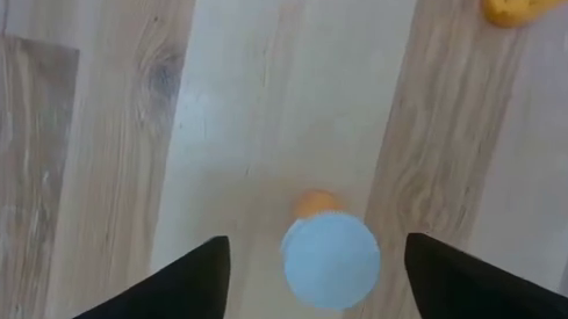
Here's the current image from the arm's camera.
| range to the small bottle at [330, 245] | 10 centimeters |
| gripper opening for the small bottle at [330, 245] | 3 centimeters |
